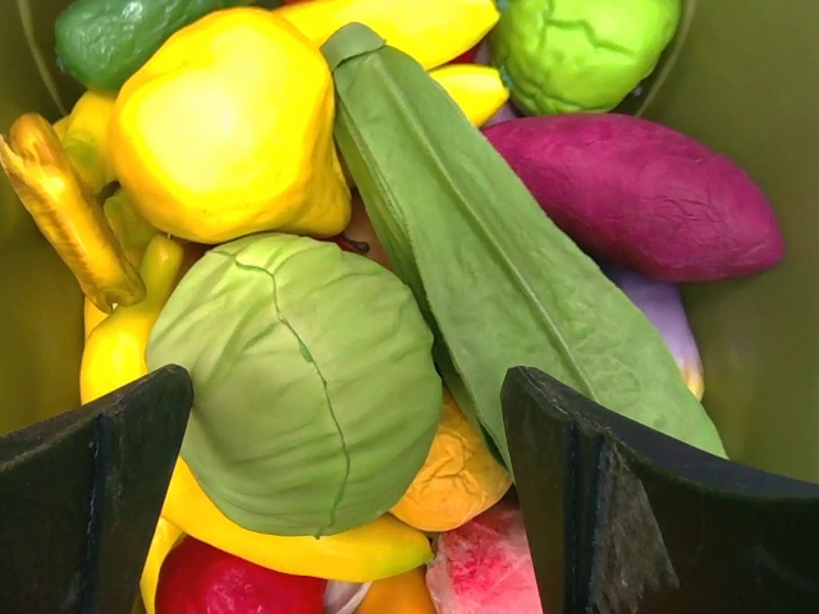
Of the purple sweet potato located at (639, 192) and the yellow pepper located at (223, 122), the camera is farther from the purple sweet potato.
For the purple sweet potato located at (639, 192), the width is 50 mm.
A ruler laid along the purple sweet potato located at (639, 192) would read about 110 mm.
Of the long green pod located at (498, 283) and the green cabbage located at (306, 371), the one with the larger depth is the long green pod.
